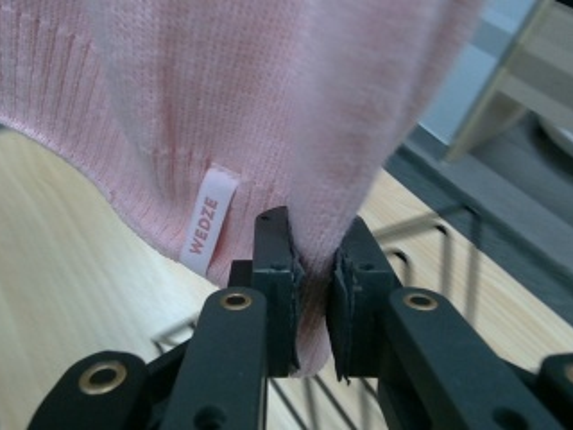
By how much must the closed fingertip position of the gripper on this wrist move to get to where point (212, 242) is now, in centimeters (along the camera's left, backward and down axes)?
(3.2, -2.7, 0.4)

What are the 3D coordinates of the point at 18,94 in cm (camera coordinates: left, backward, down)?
(9.9, -13.9, -4.5)

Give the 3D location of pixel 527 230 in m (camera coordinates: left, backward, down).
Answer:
(-0.794, -1.306, 0.050)

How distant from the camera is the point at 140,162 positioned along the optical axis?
13.5 centimetres

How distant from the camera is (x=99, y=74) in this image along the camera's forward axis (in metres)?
0.130

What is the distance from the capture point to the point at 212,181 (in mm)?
129

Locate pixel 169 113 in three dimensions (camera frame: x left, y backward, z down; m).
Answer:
(0.036, -0.117, -0.031)

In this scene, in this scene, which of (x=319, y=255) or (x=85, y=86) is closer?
(x=319, y=255)

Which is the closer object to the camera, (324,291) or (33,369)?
(324,291)

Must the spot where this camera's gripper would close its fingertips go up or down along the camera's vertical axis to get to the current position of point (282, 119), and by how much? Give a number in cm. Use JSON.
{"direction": "up", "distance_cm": 3.3}

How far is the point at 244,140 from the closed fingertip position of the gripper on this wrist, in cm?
3.5

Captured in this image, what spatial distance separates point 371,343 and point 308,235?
27 millimetres

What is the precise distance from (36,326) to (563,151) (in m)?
1.910

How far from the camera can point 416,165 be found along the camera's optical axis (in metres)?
1.446

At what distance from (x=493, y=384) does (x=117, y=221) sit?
0.384 metres

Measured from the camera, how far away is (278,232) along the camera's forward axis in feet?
0.314

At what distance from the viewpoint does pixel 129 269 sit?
0.350 metres

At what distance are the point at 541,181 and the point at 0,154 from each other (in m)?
1.660

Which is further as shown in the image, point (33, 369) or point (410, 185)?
point (410, 185)

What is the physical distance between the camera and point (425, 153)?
4.937 ft

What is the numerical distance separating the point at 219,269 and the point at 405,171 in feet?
4.470

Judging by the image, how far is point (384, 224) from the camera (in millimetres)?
433

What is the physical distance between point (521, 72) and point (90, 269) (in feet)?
4.276

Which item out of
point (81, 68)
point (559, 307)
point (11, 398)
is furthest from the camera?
point (559, 307)

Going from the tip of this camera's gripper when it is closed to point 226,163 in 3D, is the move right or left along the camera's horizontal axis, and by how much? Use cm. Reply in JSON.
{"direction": "left", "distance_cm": 2.5}

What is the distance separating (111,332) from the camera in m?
0.311

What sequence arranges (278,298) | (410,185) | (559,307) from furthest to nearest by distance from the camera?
(410,185)
(559,307)
(278,298)
